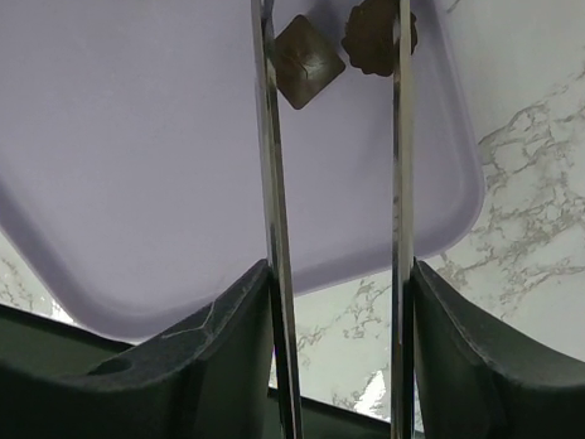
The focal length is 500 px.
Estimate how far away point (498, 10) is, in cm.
20.3
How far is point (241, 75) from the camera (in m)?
0.21
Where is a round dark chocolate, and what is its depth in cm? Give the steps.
Position in the image: (381, 30)
Edge pixels: (344, 31), (391, 35)
Span in the image = √((391 − 344)² + (35 − 31)²) = 47 px
True span ≈ 1.8 cm
Distance = focal length × true span ÷ span in the image = 500 × 1.8 ÷ 47 = 19.1 cm
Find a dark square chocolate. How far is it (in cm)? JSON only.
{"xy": [305, 61], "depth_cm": 18.7}
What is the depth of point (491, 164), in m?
0.24
